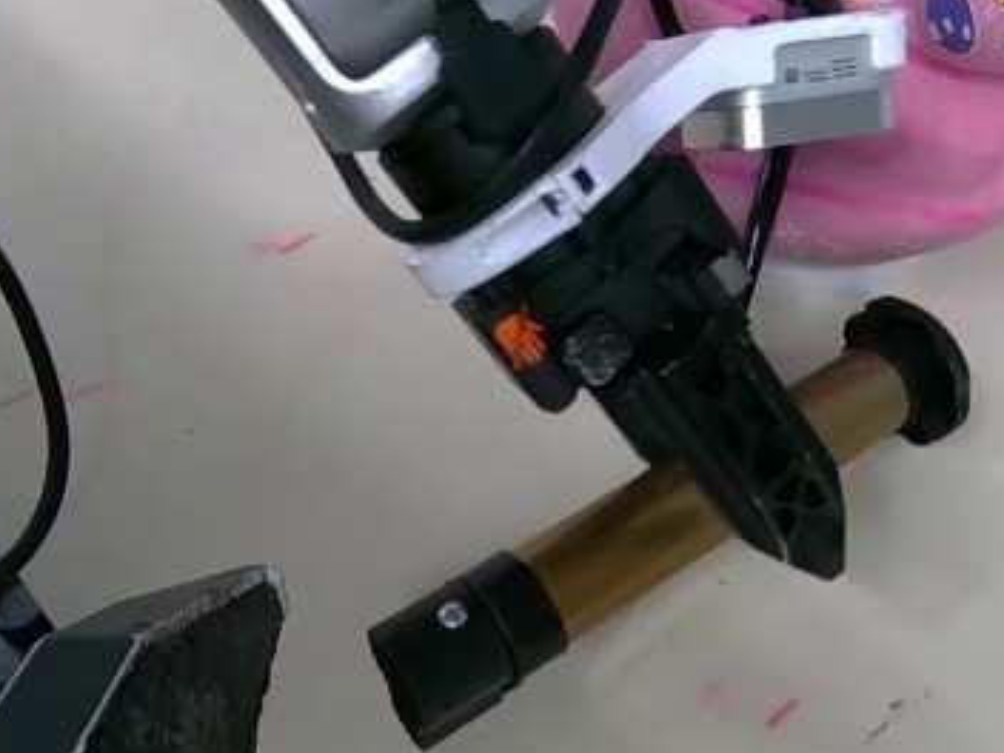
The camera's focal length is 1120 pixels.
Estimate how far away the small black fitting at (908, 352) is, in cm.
34.1
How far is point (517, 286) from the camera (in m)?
0.248
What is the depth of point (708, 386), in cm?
25.8
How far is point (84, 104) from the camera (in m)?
0.420
